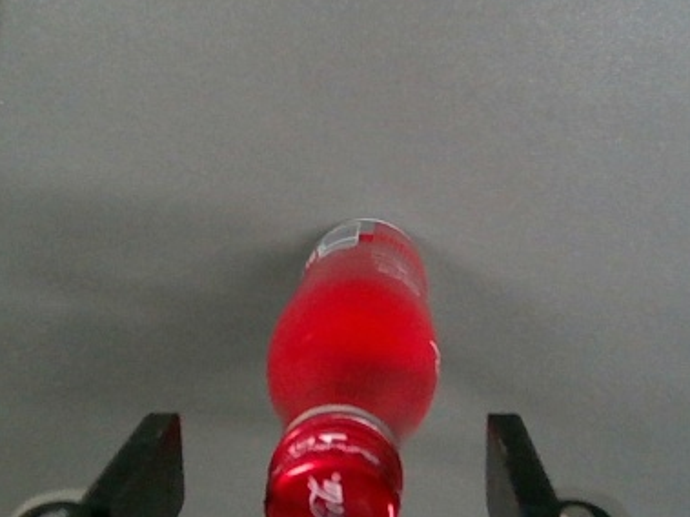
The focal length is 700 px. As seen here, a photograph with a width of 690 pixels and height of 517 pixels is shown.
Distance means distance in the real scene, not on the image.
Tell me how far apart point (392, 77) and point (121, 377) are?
185mm

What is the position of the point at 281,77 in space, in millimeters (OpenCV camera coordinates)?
(-27, -78, 298)

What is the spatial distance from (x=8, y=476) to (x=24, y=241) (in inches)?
4.56

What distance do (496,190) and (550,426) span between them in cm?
11.6

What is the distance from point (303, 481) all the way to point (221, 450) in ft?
0.706

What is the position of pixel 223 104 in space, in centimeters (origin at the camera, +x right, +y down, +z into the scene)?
(-5.3, -6.7, 30.2)

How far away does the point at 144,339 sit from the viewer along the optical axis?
329 millimetres

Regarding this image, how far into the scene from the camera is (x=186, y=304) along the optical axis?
0.324 m

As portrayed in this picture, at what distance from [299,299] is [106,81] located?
155 mm

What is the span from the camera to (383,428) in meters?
0.146

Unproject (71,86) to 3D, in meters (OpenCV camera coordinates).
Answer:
(-0.118, -0.075, 0.302)

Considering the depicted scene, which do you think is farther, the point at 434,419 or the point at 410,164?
the point at 434,419

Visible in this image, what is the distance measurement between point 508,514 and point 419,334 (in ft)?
0.264

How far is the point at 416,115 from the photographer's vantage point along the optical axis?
301 mm

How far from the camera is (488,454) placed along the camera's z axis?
0.140 metres

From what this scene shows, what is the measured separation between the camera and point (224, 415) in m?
0.336

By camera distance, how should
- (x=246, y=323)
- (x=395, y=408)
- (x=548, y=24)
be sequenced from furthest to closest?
(x=246, y=323) → (x=548, y=24) → (x=395, y=408)

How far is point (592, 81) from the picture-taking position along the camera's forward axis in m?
0.295

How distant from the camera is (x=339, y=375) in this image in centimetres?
17.5

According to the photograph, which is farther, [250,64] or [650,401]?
[650,401]

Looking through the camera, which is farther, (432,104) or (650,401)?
(650,401)

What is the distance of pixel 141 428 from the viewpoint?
0.141 meters

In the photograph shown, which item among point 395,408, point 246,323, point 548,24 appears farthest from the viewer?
point 246,323
